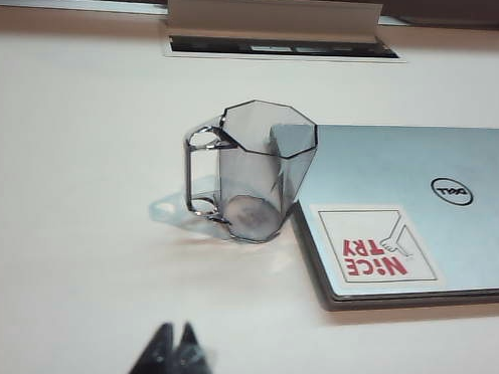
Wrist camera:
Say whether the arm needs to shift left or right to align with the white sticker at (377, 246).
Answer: right
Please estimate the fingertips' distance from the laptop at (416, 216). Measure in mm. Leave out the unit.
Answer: 375
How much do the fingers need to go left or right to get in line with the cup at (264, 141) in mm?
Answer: 43 right
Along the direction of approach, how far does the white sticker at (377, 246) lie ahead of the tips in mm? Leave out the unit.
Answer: 237
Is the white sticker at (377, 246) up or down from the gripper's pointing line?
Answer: down
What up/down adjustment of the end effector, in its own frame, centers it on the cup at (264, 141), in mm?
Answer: 100 down
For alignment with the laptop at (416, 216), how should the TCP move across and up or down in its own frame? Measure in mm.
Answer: 184 right / 171 down
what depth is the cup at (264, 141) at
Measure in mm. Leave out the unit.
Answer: 396
